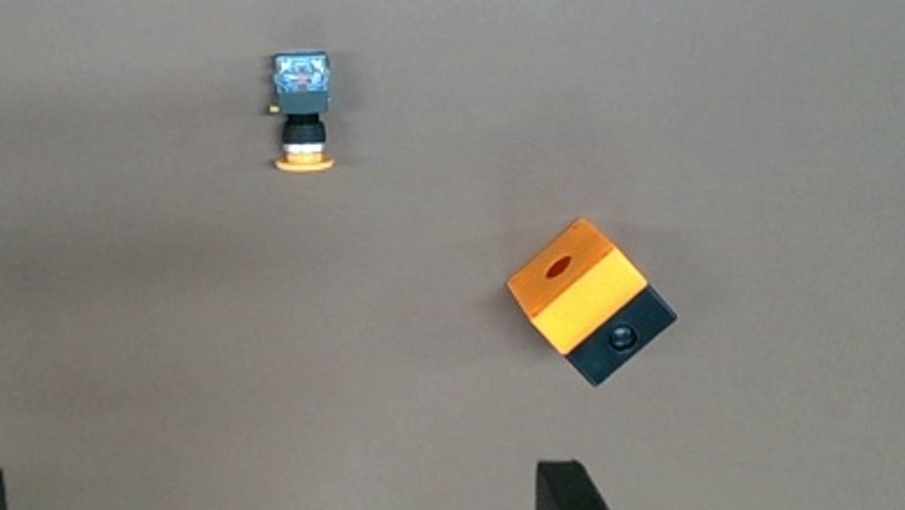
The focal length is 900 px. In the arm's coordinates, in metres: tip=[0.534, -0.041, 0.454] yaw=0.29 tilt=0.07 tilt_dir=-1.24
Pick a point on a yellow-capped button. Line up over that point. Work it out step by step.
Yellow-capped button: at (305, 115)
Going straight down, the gripper lands at: (306, 124)
Gap right in the image ≈ 0.000 m
Gap up in the image ≈ 0.005 m
Image right, in the arm's axes = (cos(yaw), sin(yaw)) = (cos(0.29), sin(0.29)) = (0.958, 0.286)
Image up, in the arm's axes = (-sin(yaw), cos(yaw)) = (-0.286, 0.958)
Move = gap right × image right + gap up × image up = 0.000 × (0.958, 0.286) + 0.005 × (-0.286, 0.958) = (-0.001, 0.005) m
New position = tip + move = (0.534, -0.041) + (-0.001, 0.005) = (0.533, -0.036) m
Length of the move = √((-0.001)² + 0.005²) = 0.005 m
Lined up already (within 0.02 m)? 0.005 < 0.02, so yes
